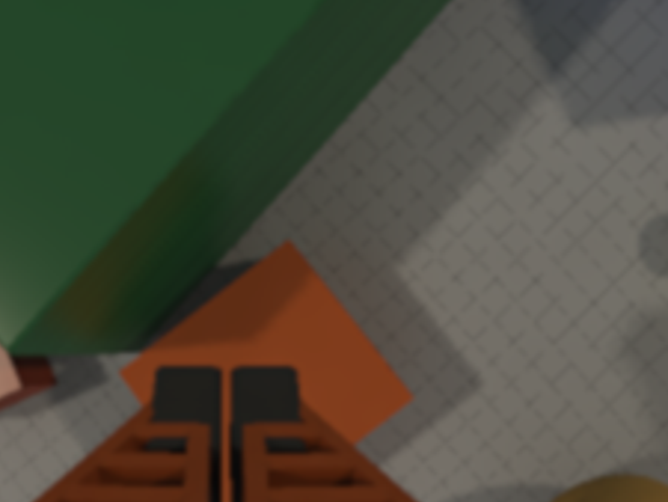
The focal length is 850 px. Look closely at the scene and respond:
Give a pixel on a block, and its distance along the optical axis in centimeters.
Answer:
(283,331), 21.8 centimeters

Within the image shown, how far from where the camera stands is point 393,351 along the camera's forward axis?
0.247 m

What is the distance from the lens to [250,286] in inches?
8.66

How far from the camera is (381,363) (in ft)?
0.708

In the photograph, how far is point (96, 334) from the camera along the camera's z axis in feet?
0.654
